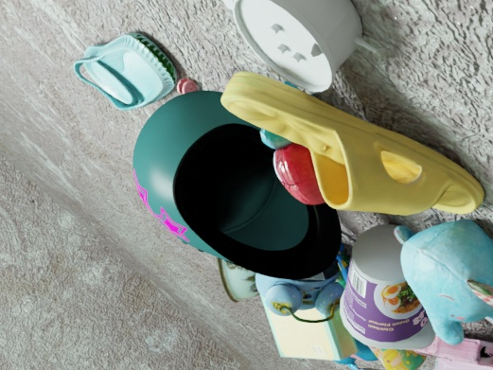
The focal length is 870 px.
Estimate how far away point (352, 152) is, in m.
0.777
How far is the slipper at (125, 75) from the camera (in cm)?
118.0
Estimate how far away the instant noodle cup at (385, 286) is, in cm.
104.8
